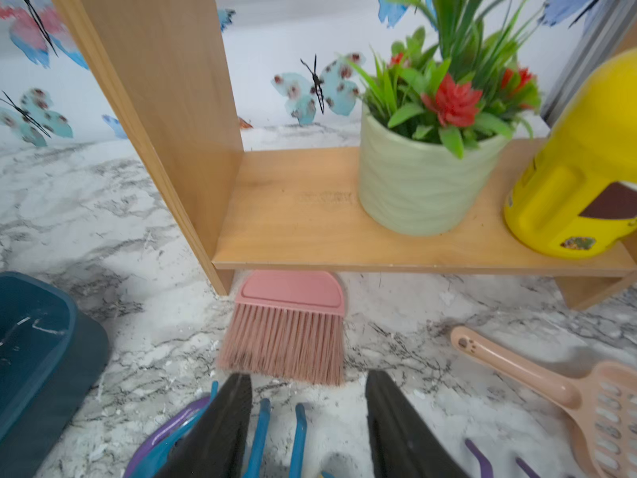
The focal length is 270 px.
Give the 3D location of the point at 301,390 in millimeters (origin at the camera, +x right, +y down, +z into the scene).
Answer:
(-17, 131, 248)

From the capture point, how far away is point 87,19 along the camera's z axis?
0.111m

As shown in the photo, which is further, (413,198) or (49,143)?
(49,143)

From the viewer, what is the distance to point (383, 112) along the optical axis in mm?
184

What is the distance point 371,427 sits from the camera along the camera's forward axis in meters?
0.092

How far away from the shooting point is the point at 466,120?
0.151m

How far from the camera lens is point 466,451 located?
0.221 metres

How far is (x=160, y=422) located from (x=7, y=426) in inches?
4.09

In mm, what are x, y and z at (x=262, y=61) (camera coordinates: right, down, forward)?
(-91, -266, 423)

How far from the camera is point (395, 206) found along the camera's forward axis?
21.7 cm

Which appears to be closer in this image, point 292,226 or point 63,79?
point 292,226

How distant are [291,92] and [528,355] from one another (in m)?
0.458

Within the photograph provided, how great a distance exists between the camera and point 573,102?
17.6cm

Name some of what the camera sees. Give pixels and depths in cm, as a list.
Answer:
- wooden shelf (309, 231): 25.4 cm
- rake (259, 426): 22.8 cm
- potted plant (421, 178): 18.9 cm
- yellow container (599, 165): 16.6 cm
- peach slotted scoop (579, 397): 22.2 cm
- pink brush (288, 331): 26.9 cm

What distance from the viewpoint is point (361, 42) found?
0.403 metres

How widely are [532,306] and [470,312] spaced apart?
0.194 feet

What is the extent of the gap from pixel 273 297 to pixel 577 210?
256 millimetres

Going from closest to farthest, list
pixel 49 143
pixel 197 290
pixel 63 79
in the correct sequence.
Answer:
1. pixel 197 290
2. pixel 63 79
3. pixel 49 143
